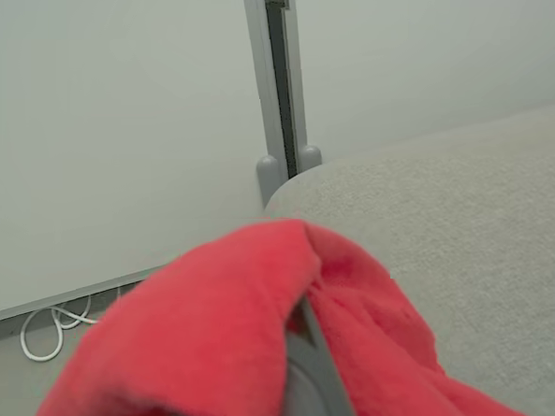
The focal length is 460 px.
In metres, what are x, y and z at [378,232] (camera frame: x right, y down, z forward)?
(0.083, 0.021, 0.381)

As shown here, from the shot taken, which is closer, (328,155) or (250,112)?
(250,112)

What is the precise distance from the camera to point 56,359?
0.787 meters

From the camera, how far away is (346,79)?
31.07 inches

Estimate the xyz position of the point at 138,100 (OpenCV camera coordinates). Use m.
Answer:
(-0.214, -0.163, 0.712)

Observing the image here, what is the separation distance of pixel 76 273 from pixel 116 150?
250 millimetres

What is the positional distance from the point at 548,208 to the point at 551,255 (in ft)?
0.200

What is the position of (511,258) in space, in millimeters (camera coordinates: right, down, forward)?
(162, 35, 317)

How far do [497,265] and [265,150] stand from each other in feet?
1.787

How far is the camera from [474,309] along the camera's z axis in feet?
0.941

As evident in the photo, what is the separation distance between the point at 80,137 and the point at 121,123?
0.067 meters

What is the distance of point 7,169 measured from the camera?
2.300 feet

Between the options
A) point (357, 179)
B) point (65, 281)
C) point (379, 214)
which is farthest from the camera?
point (65, 281)

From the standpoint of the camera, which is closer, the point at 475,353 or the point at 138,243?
the point at 475,353

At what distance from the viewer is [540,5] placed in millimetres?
798

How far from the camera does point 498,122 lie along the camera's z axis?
1.812ft

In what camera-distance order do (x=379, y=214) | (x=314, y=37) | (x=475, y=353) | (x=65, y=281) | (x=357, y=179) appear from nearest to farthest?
(x=475, y=353) < (x=379, y=214) < (x=357, y=179) < (x=314, y=37) < (x=65, y=281)

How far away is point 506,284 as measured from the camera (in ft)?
0.979

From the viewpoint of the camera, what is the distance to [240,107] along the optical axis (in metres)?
0.762

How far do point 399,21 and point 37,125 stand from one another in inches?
23.00

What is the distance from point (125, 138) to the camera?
0.732 m

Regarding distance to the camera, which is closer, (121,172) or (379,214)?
(379,214)

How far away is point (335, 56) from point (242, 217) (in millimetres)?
315
